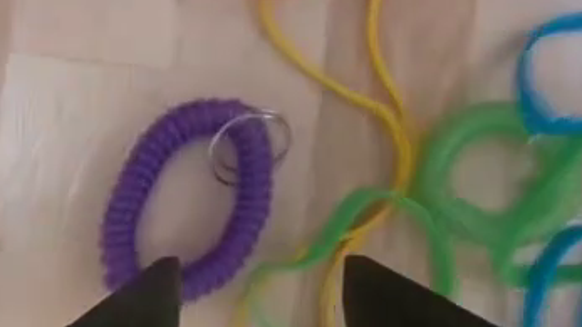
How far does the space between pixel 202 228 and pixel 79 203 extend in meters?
0.034

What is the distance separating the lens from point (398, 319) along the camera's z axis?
83 millimetres

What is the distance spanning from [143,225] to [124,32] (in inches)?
2.07

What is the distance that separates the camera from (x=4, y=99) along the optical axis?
13.4cm

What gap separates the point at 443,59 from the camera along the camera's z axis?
17.2 cm

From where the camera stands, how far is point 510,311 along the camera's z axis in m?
0.180

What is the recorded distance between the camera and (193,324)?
0.149 metres

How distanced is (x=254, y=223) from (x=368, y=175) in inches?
1.47

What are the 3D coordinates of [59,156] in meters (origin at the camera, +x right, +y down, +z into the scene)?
(-0.062, -0.002, 0.138)

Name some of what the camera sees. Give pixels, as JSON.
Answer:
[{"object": "metal ring", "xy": [280, 133]}]

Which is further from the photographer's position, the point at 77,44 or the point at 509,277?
the point at 509,277

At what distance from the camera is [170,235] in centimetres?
14.7

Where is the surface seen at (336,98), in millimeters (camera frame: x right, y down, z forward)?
(12, -19, 161)

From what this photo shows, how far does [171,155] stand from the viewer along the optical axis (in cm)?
14.6

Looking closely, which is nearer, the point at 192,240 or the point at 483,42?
the point at 192,240

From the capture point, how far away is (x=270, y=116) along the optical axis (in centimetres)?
15.6
